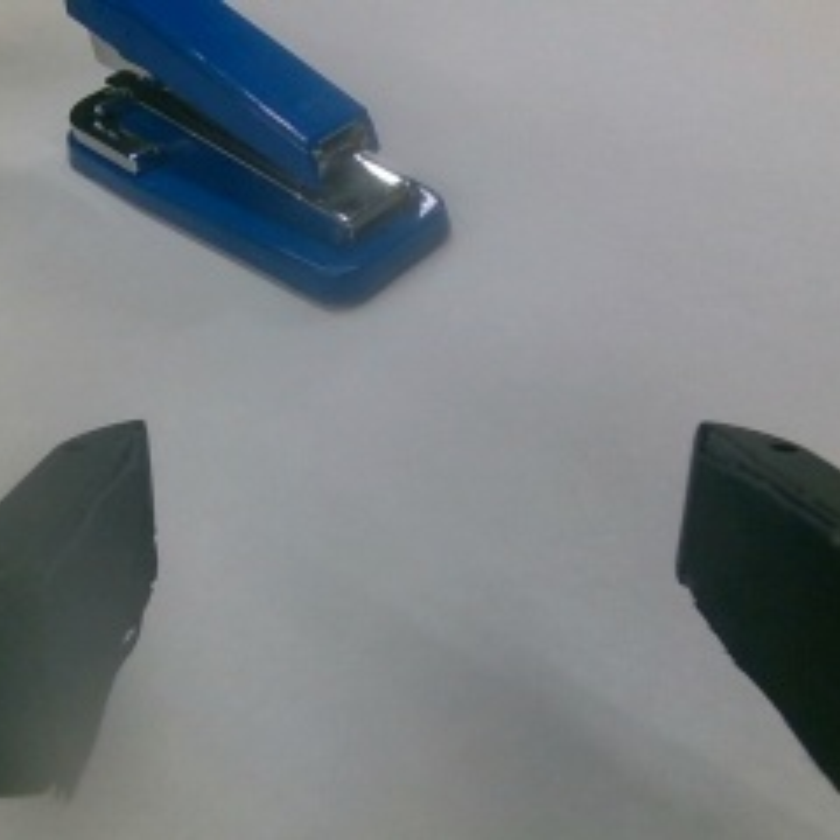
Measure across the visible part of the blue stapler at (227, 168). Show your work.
Physical size ≈ 5.7 cm
Edges: (190, 234), (293, 54)
Size in the image = √((293 − 190)² + (234 − 54)²) = 207 px
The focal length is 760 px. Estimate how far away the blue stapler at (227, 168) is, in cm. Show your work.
Distance = focal length × physical size / size in the image = 760 × 5.7 / 207 = 20.9 cm
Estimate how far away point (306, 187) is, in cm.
20.3
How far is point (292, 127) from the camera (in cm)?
19.1
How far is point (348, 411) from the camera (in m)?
0.178
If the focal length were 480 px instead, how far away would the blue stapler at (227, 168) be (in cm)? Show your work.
Distance = focal length × physical size / size in the image = 480 × 5.7 / 207 = 13.2 cm
